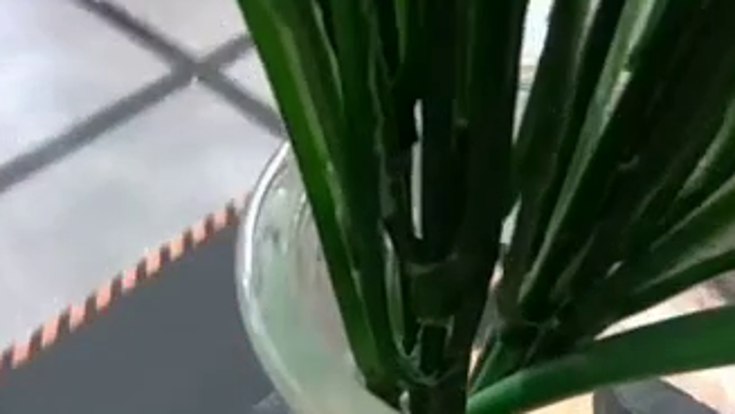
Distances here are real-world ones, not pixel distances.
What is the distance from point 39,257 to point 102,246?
135mm

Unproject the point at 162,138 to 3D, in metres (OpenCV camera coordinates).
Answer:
(-0.528, -0.173, 1.963)

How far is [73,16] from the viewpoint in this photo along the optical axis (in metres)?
2.298

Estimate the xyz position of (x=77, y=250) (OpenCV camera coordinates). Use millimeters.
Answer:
(-654, 103, 1694)

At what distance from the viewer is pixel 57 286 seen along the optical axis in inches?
63.88

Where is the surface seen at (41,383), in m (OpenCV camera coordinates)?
(-0.643, 0.352, 1.457)

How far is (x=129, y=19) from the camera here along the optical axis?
7.576 ft

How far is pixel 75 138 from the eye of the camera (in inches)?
76.51

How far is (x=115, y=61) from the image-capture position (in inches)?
85.43

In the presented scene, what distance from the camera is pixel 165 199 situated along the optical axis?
181.6 centimetres

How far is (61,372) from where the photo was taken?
1479mm

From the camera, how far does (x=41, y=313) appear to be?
61.97 inches

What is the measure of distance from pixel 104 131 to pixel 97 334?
25.09 inches

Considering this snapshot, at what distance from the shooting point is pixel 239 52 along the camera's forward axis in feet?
7.324
